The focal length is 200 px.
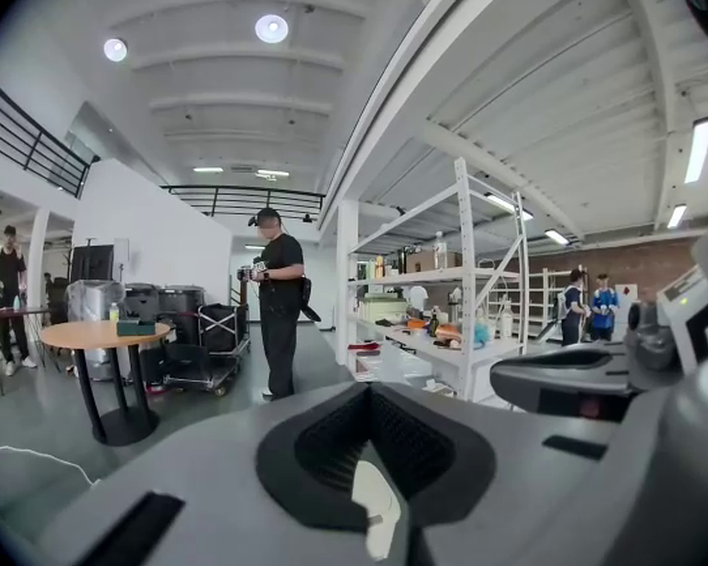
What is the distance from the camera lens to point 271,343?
1581mm

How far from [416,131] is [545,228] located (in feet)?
13.57

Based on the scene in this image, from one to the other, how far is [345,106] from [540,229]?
5.18 metres

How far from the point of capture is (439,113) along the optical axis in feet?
4.32

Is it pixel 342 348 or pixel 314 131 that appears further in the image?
pixel 314 131

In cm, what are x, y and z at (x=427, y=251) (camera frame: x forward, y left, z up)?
(115.7, -45.3, 19.4)

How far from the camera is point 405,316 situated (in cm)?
163.1

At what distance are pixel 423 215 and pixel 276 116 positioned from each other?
18.194ft

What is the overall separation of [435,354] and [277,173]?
24.541ft

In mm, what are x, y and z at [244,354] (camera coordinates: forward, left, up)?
(2789, 1708, -1114)

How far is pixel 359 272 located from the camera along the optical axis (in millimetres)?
2235

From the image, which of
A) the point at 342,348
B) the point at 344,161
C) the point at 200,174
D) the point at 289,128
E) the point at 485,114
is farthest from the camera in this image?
the point at 200,174

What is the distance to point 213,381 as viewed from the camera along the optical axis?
1.53m

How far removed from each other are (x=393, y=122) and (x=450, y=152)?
0.68 metres

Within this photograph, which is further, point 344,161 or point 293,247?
point 344,161

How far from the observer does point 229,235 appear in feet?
9.65

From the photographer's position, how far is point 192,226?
2.71 m

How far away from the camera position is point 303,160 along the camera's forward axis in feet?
20.02

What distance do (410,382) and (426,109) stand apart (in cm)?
197.6

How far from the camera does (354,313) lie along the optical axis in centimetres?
242.9

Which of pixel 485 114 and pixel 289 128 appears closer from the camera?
pixel 485 114

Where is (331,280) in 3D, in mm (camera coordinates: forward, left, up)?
(5993, 698, 79)

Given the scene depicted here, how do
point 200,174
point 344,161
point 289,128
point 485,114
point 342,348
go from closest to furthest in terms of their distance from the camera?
point 485,114, point 344,161, point 342,348, point 289,128, point 200,174
